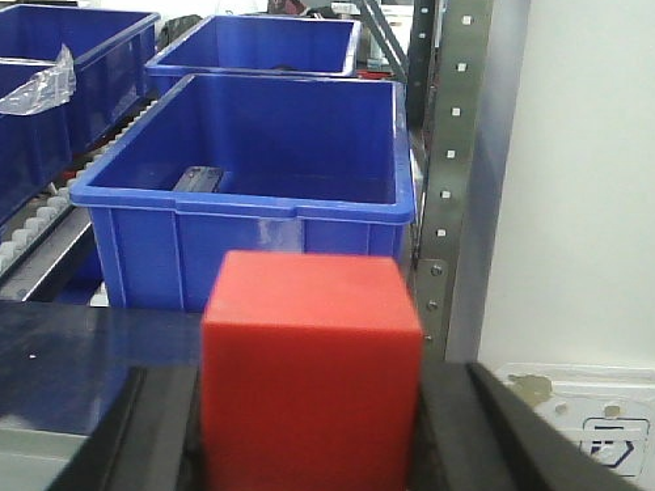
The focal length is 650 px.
Of the two, the spot at (269,276) and the spot at (332,33), which one is farther back?
=> The spot at (332,33) is further away.
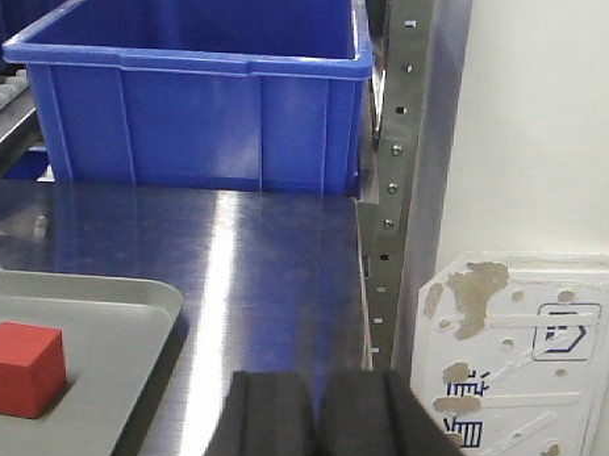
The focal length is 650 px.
Of the two, the spot at (65,285) and the spot at (170,141), which one is farther back?
=> The spot at (170,141) is further away.
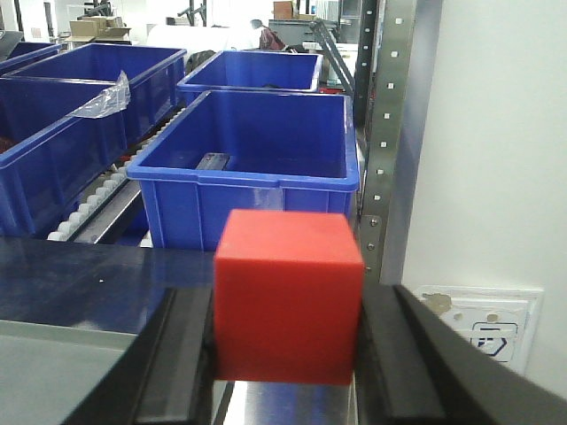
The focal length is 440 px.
Of the two, the spot at (262,135) and the spot at (389,148), which one is farther back?
=> The spot at (262,135) is further away.
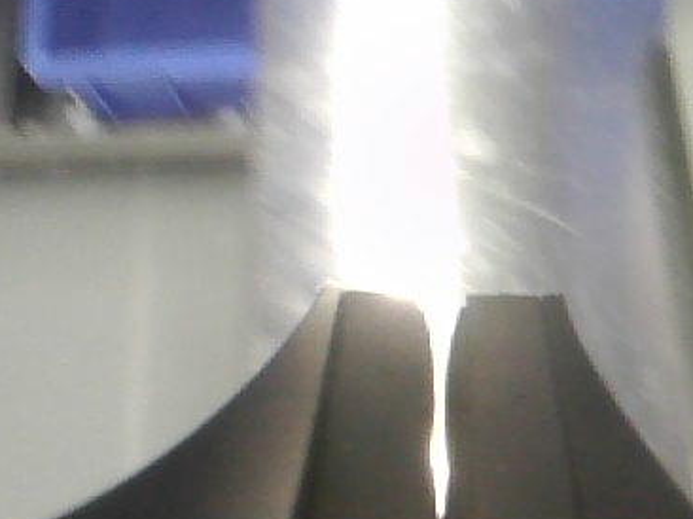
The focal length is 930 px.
Of the two, the spot at (290,340) and the spot at (99,224), which one is farther back?
=> The spot at (99,224) is further away.
